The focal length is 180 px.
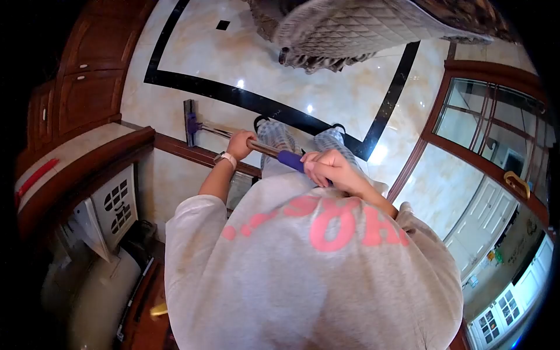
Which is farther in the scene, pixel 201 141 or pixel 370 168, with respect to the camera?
pixel 370 168

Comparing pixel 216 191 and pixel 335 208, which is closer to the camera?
pixel 335 208

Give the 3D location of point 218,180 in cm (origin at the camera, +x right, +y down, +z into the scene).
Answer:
(-16.1, -1.4, 39.1)

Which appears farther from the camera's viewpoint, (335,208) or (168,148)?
(168,148)

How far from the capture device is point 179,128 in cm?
108.3

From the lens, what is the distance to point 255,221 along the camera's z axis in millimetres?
279

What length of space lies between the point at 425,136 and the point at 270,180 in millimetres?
1585

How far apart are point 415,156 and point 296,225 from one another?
1595 mm

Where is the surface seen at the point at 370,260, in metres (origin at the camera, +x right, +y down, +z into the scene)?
(0.093, 0.083, 0.176)

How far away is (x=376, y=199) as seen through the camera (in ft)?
0.990

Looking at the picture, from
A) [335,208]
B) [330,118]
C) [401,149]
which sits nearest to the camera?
[335,208]

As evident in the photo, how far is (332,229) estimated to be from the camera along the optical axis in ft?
0.691

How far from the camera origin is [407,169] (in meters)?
1.367

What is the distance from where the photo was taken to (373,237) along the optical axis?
19.3 centimetres

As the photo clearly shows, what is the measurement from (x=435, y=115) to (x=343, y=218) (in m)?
1.605

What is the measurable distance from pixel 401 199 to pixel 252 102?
75.22 inches

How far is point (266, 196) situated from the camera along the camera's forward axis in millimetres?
316

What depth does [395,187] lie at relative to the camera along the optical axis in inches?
56.34

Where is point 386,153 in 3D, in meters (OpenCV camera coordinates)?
(0.802, -0.275, 1.290)

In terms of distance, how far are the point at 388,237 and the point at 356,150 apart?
1.211m

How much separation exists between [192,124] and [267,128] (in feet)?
1.713

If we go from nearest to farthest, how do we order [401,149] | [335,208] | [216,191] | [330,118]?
[335,208] < [216,191] < [330,118] < [401,149]

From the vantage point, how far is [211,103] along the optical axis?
3.508 feet
